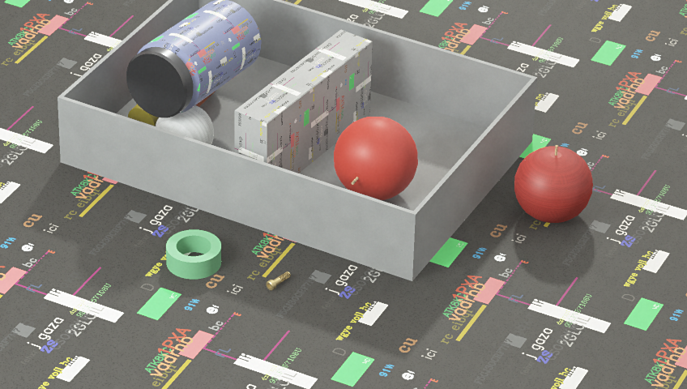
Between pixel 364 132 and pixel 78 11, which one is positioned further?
pixel 78 11

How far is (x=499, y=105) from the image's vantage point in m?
2.68

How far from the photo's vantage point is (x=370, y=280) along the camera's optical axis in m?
2.50

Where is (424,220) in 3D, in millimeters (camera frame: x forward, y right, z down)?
(2478, 74, 23)

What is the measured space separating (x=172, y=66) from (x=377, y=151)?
206 millimetres

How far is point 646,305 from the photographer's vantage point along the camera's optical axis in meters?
2.48

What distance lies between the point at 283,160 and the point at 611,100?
14.41 inches

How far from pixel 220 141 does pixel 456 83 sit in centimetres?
23.8

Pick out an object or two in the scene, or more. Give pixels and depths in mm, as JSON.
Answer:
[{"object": "box", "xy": [308, 104], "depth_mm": 2593}, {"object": "bolt", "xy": [277, 280], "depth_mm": 2480}]

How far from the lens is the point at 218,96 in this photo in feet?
8.96

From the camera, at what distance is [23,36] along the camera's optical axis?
2.82 meters

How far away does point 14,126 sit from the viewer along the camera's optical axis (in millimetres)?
2686

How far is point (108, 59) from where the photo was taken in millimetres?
2655

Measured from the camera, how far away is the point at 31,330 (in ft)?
7.96

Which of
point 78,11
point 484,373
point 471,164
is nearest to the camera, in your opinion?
point 484,373

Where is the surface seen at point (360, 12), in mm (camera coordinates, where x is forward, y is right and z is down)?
(2872, 18, -191)

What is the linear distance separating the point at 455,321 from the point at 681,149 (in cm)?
36.1

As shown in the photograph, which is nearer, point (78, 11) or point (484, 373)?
point (484, 373)
